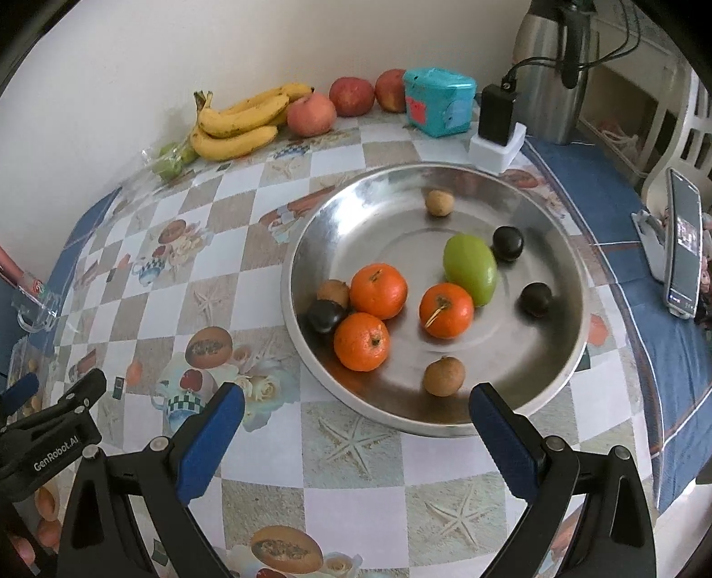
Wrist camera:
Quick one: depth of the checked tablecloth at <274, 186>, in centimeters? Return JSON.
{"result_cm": 30.6}
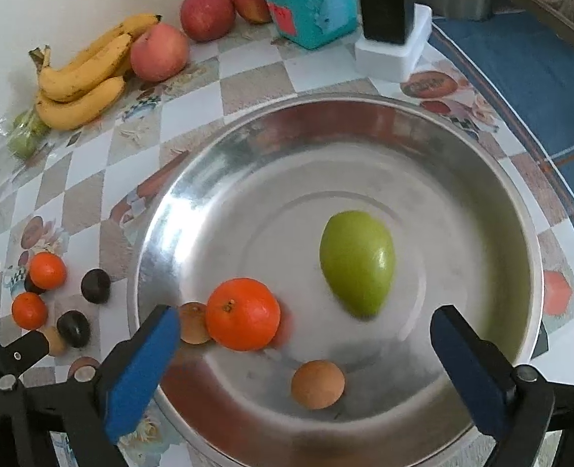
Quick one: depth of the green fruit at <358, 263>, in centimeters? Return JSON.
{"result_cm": 14.5}
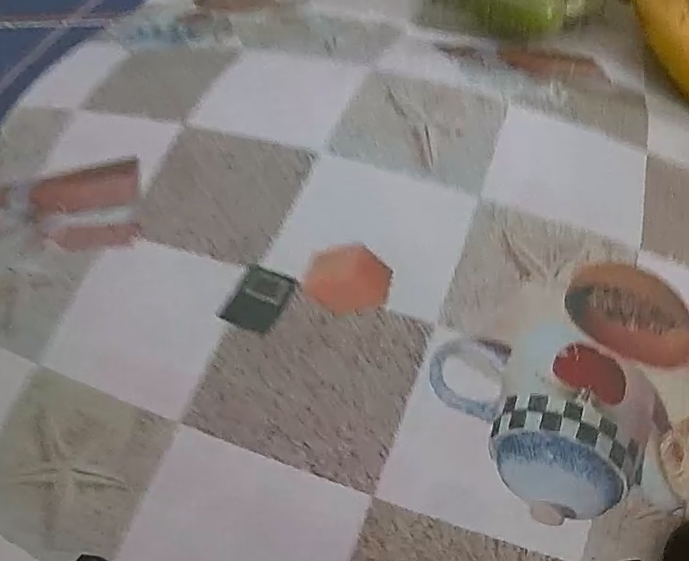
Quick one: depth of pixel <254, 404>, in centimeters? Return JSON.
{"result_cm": 17.6}
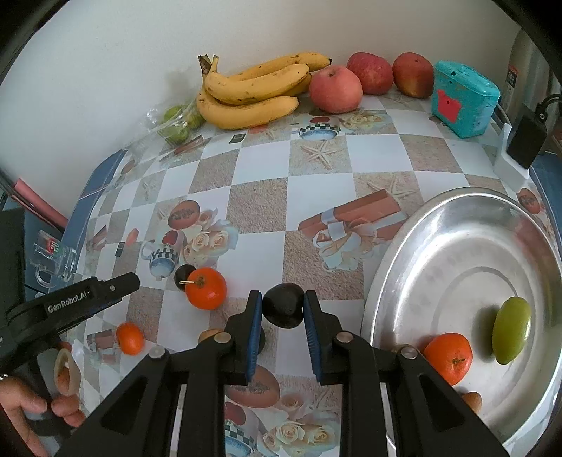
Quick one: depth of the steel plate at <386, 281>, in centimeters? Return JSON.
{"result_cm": 12.3}
